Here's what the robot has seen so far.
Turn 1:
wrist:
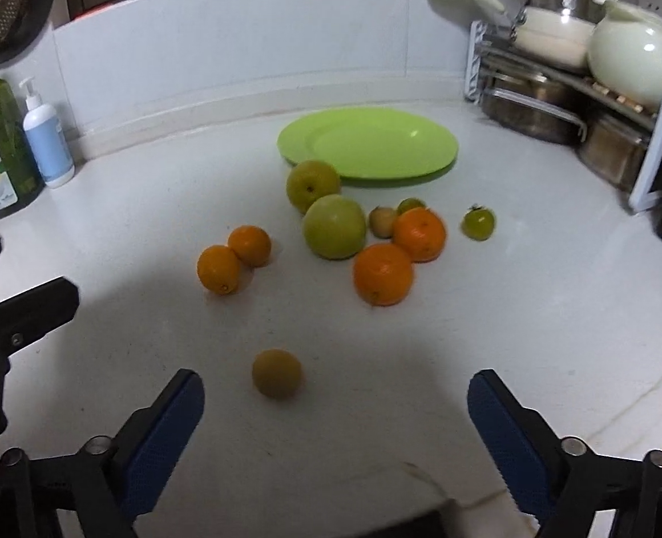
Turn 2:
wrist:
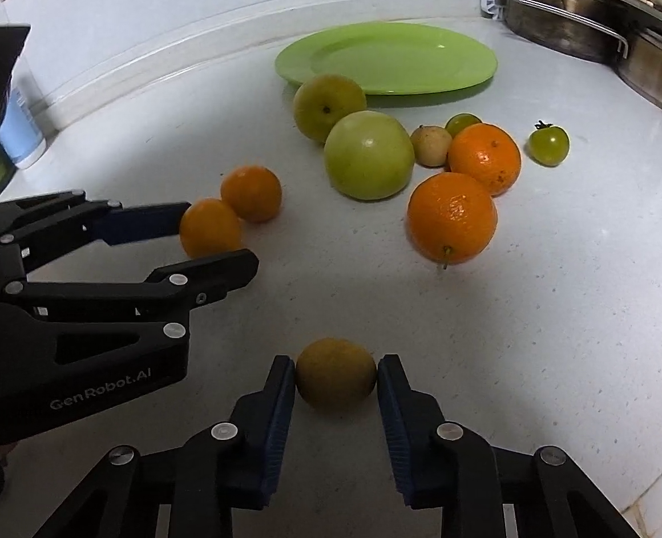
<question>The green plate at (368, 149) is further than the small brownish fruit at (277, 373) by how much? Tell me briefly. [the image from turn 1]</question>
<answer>Roughly 23 centimeters.</answer>
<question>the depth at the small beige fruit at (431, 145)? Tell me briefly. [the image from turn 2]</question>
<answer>About 19 centimeters.</answer>
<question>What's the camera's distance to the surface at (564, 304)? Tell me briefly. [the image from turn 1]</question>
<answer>Estimated at 23 centimeters.</answer>
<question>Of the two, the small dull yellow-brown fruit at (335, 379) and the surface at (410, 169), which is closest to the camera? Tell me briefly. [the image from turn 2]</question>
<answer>The nearer one is the small dull yellow-brown fruit at (335, 379).</answer>
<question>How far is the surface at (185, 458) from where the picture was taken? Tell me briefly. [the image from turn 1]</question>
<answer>Depth: 16 centimeters.</answer>
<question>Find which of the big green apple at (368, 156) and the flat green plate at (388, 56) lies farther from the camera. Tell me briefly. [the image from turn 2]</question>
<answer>The flat green plate is the more distant one.</answer>
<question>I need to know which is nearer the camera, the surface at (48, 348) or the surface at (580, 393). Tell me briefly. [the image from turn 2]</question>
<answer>That would be the surface at (48, 348).</answer>
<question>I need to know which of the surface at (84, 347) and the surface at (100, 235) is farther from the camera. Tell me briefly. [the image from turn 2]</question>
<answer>The surface at (100, 235), by depth.</answer>
